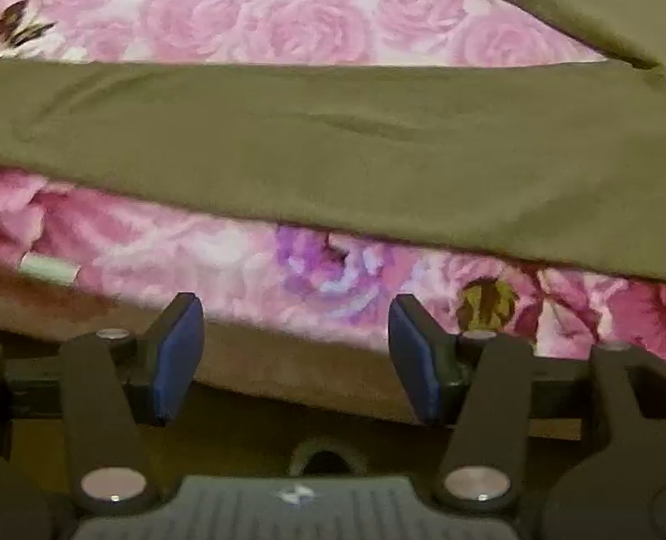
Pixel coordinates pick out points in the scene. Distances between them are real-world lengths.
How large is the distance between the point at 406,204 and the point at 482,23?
0.698ft

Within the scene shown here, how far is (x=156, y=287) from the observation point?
45.1 centimetres

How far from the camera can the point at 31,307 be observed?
53.2 centimetres

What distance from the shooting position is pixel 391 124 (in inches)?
19.64

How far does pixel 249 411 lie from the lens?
0.936 metres

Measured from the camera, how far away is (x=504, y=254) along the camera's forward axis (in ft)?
1.535

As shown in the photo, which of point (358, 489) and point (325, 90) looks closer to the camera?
point (358, 489)

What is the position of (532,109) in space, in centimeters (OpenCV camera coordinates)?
(17.8, -13.6, 51.3)

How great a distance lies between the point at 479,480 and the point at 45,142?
49.3 centimetres

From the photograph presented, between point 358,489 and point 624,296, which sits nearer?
point 358,489

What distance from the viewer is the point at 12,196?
1.495 feet

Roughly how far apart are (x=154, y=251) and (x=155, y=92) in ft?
0.467

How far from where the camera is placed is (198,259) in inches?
17.77

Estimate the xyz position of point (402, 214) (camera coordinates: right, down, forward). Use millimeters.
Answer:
(53, -42, 473)

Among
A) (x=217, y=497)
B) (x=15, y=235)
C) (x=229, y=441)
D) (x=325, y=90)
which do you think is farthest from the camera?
(x=229, y=441)

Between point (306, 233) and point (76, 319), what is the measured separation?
235 mm

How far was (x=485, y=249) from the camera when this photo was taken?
468 mm

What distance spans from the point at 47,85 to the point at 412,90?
321mm

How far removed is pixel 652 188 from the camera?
491mm

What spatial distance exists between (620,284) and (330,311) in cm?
23.7

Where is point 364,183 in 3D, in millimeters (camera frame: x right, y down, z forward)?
(25, -67, 479)

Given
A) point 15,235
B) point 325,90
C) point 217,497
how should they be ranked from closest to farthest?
point 217,497 → point 15,235 → point 325,90

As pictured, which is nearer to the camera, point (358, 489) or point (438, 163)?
point (358, 489)
